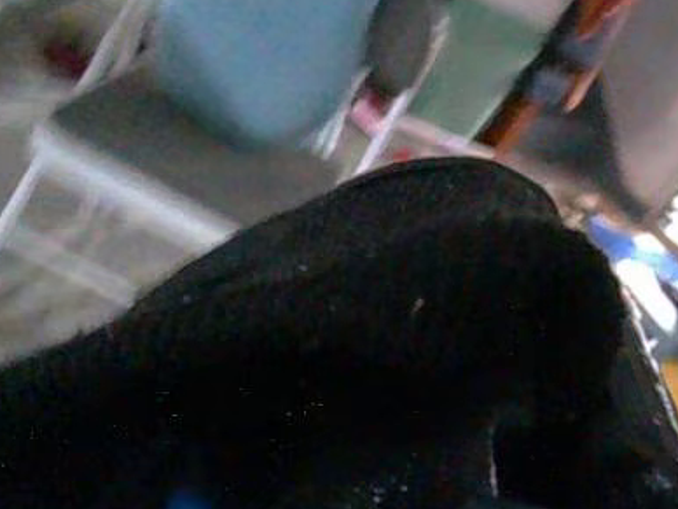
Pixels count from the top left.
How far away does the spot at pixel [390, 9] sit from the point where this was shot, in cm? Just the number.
104.0
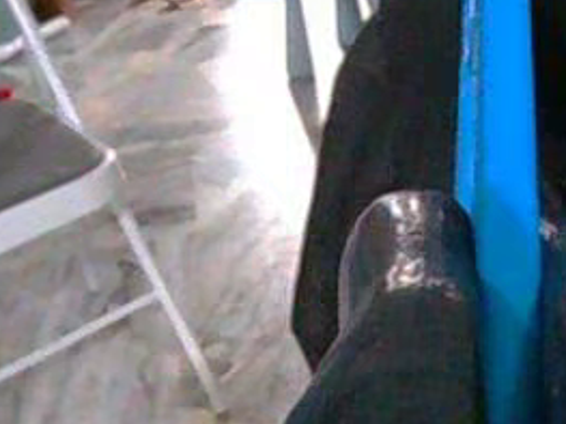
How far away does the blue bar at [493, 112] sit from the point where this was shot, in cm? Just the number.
9.2
